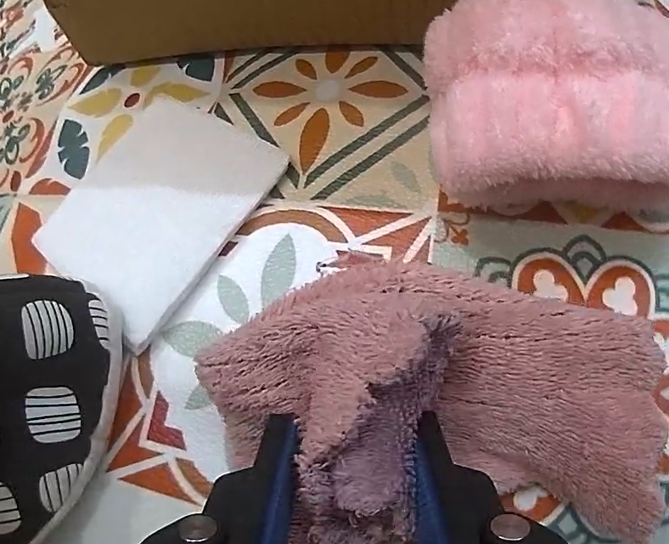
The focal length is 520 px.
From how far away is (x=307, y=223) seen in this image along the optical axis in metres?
0.16

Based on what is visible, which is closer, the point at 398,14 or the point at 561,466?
the point at 561,466

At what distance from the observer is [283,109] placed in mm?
187

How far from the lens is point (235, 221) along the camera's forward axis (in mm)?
166

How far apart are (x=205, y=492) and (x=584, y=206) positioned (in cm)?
14.1

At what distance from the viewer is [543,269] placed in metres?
0.14

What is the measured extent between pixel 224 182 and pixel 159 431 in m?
0.08

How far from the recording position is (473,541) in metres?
0.07

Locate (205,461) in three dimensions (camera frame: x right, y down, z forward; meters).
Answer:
(-0.037, 0.053, 0.139)

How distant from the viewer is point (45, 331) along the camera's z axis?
12.7 centimetres

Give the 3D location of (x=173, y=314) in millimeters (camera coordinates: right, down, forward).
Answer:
(-51, 13, 161)

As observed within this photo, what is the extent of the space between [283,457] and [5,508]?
9.2 cm

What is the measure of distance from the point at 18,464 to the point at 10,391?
0.85 inches

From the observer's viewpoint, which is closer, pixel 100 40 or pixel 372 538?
pixel 372 538

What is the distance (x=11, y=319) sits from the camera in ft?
0.39

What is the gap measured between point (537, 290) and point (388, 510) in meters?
0.07

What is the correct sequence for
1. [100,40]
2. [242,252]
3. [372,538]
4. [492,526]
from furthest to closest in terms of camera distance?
[100,40], [242,252], [372,538], [492,526]

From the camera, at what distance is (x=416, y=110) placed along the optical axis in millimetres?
175

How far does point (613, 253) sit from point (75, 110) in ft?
0.76

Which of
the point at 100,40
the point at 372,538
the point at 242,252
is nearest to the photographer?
the point at 372,538

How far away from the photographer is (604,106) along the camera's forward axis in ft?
0.34

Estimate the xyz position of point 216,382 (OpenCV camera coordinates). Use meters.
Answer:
(-0.030, 0.028, 0.127)

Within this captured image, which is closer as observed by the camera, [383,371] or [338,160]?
[383,371]
